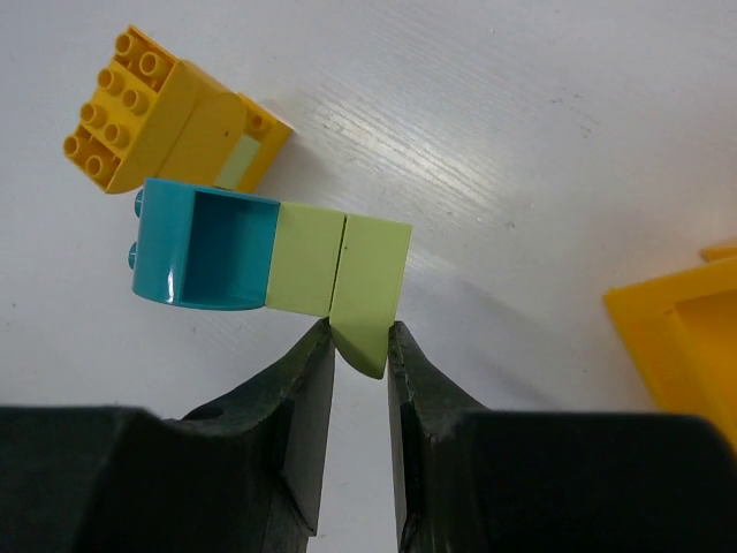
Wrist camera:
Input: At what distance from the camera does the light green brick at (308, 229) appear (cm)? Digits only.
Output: 13.1
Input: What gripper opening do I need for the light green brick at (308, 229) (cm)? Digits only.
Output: 1.9
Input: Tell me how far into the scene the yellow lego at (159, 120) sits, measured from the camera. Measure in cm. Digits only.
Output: 18.5
